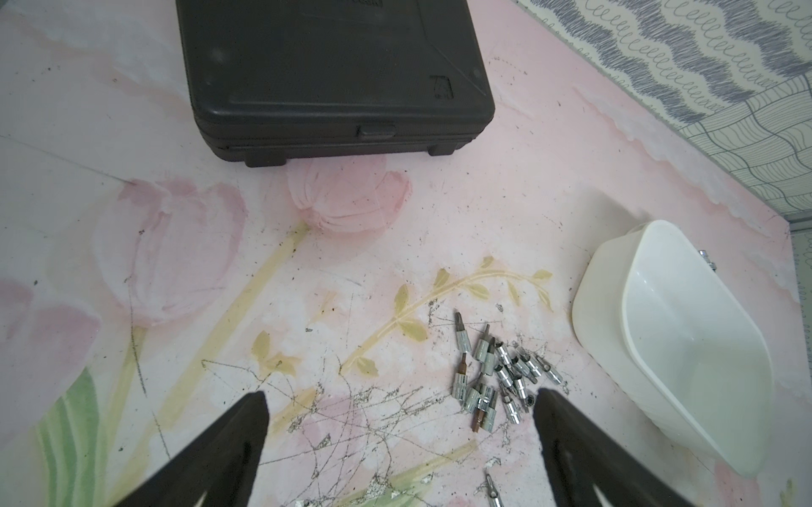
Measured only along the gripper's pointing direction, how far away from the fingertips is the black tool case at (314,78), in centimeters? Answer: 15.5 cm
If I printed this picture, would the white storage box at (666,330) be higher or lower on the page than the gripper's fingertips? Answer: Higher
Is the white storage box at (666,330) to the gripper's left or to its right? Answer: Right
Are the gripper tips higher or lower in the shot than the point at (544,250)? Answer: Lower
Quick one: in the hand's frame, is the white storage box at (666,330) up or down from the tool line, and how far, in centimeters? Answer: Down: 17.1 cm
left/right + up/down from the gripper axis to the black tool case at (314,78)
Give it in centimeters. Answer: Left: 5.8 cm; up: 9.6 cm
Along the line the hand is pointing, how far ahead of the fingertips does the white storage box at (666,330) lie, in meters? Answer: 0.224 m
